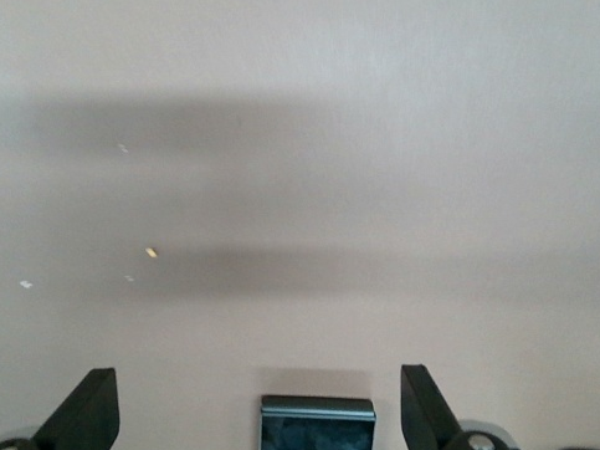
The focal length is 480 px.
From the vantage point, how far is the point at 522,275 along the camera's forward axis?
29.1 centimetres

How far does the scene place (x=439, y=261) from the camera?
0.945 ft

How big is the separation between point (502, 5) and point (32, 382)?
35.6 cm

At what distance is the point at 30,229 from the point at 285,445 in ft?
0.67

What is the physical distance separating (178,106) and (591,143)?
0.764ft

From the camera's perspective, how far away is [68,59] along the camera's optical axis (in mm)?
253

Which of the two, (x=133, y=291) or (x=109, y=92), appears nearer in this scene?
(x=109, y=92)

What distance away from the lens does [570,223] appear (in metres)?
0.28

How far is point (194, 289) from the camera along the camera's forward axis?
29.0 centimetres

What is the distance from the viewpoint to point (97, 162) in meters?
0.27

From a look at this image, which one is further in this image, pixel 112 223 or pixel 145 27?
pixel 112 223

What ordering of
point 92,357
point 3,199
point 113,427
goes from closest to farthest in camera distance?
1. point 113,427
2. point 3,199
3. point 92,357

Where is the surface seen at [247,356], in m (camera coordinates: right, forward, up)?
(-0.033, 0.303, -0.081)

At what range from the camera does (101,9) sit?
247 mm

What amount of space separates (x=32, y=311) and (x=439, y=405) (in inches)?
10.27

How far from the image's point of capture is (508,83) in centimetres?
26.0

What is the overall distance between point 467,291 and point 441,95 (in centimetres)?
11.8

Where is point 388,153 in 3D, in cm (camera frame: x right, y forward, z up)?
(5.0, 27.0, 4.0)

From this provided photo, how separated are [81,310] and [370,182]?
0.19 m

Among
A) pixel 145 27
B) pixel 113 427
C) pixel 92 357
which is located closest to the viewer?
pixel 113 427

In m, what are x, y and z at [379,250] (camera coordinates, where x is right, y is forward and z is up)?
(0.047, 0.286, -0.015)

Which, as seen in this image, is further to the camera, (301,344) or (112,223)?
(301,344)

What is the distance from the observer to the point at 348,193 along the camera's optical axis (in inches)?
10.86
